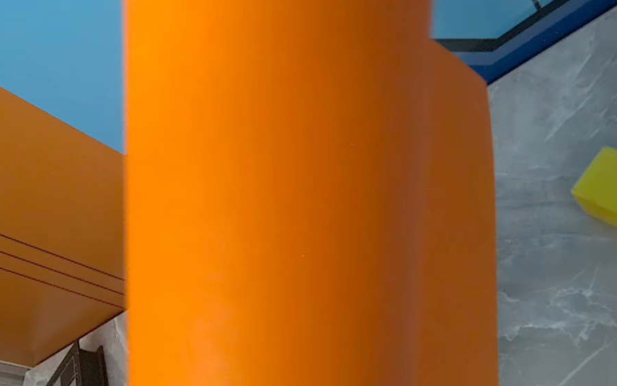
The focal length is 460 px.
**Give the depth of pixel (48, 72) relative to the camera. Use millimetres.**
Approximately 346 mm.

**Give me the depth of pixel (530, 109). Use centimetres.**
Approximately 35.7 cm.

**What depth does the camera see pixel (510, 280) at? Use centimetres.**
Approximately 31.5 cm.

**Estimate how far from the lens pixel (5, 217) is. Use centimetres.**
Approximately 46.9 cm.

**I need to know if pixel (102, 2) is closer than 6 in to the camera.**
Nope.

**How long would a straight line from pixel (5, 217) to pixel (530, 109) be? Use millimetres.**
Approximately 506 mm.

